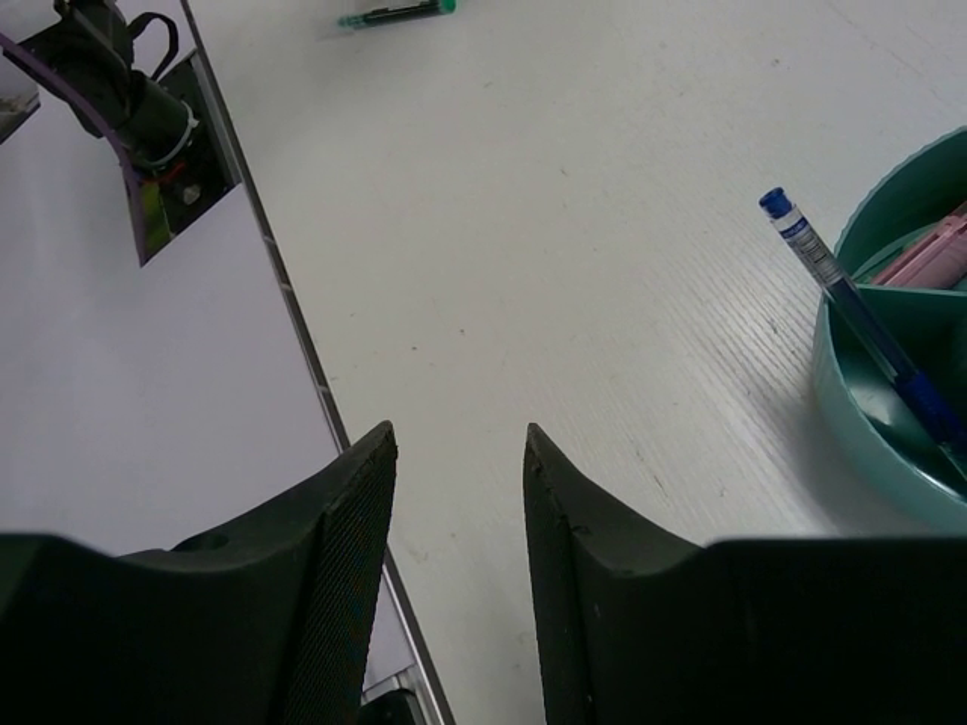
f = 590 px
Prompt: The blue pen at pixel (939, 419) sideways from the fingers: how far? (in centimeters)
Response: 16.6 to the right

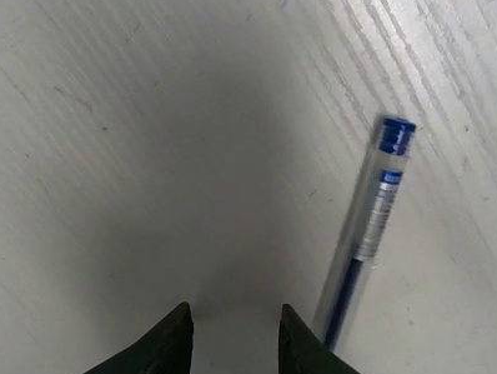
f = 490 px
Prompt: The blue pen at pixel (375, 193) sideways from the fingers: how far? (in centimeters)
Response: 3.9 to the right

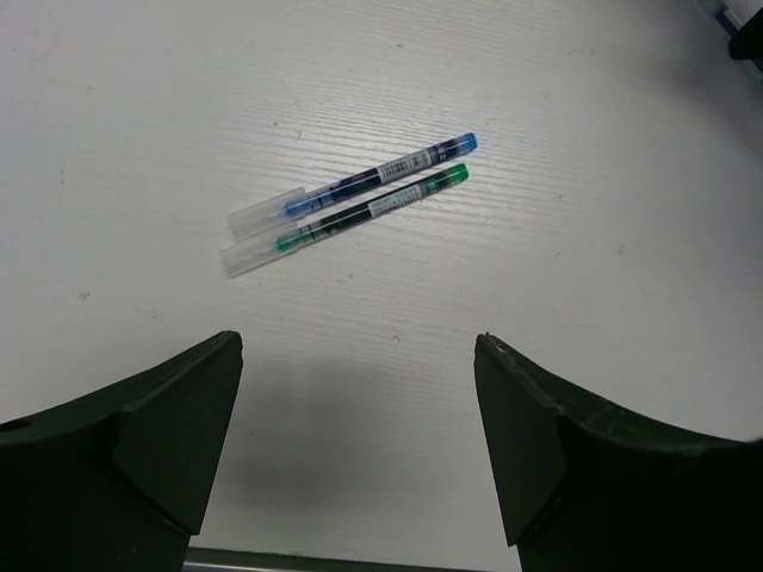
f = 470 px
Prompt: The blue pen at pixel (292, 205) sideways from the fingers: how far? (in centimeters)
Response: 3.8 to the left

